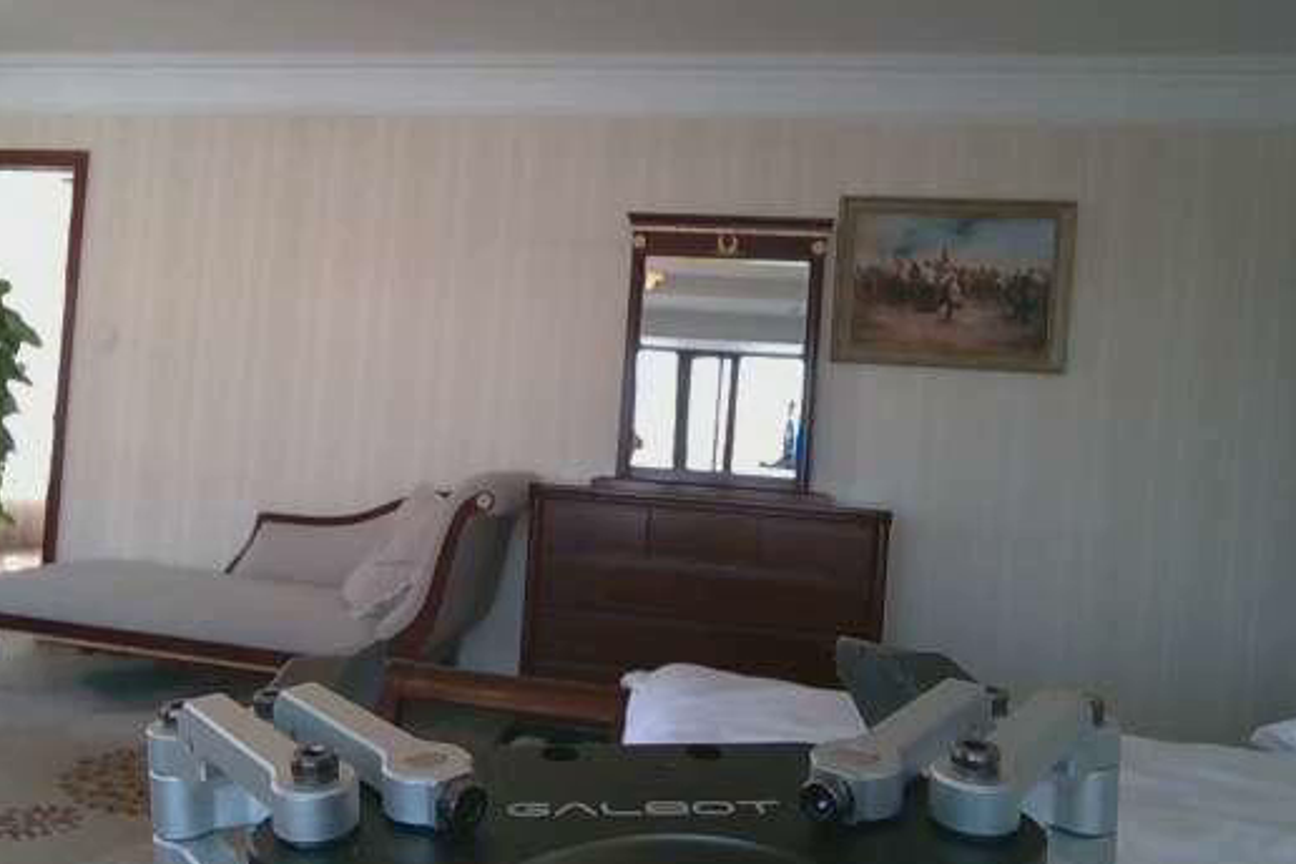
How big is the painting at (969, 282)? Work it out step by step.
Real span ≈ 79.6 cm
Opposite edges: (837, 276), (1068, 287)
Span in pixels = √((1068 - 837)² + (287 - 276)²) = 231 px
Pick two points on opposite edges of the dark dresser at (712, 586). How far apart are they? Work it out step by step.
Real span ≈ 113.7 cm
Opposite edges: (529, 575), (882, 598)
Span in pixels = √((882 - 529)² + (598 - 575)²) = 354 px
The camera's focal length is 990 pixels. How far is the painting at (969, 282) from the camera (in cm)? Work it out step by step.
Distance from the camera = focal length × real span / span in pixels = 990 × 79.6 / 231 = 341.1 cm
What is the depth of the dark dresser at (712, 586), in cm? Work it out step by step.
Distance from the camera = focal length × real span / span in pixels = 990 × 113.7 / 354 = 318.0 cm
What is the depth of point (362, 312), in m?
3.966
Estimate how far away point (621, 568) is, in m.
3.264
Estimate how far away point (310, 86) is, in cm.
401.9
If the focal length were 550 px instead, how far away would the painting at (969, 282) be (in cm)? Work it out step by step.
Distance from the camera = focal length × real span / span in pixels = 550 × 79.6 / 231 = 189.5 cm
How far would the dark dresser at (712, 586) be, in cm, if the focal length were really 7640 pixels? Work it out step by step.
Distance from the camera = focal length × real span / span in pixels = 7640 × 113.7 / 354 = 2453.9 cm
